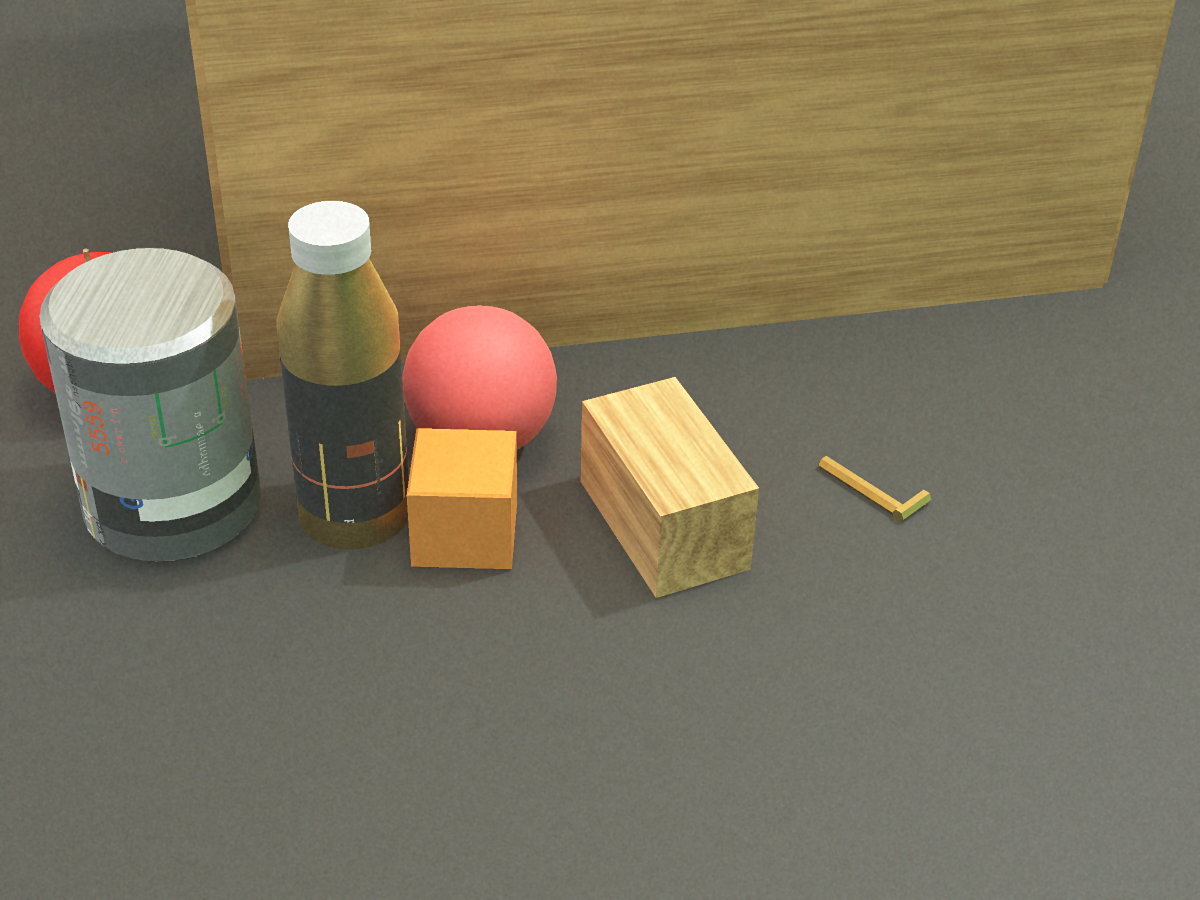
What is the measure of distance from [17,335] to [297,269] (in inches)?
9.42

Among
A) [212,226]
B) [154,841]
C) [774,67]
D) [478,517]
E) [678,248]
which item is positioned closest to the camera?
[154,841]

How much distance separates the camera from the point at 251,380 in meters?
0.850

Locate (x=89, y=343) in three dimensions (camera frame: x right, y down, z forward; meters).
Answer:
(-0.190, -0.040, 0.689)

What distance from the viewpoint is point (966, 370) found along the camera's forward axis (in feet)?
2.843

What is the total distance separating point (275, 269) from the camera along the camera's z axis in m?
0.815

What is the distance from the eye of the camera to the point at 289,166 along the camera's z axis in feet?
2.569

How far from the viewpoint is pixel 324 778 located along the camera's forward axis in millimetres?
674

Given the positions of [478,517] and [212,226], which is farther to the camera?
[212,226]

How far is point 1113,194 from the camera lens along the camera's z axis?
88.3 cm

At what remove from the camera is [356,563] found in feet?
2.493

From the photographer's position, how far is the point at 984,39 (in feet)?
2.665

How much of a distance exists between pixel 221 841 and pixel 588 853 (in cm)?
13.0

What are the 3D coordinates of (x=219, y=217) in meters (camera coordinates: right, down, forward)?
(-0.164, -0.100, 0.796)

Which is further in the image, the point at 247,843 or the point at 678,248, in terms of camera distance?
the point at 678,248

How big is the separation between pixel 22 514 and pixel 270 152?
18.5 cm

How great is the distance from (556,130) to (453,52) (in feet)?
0.197
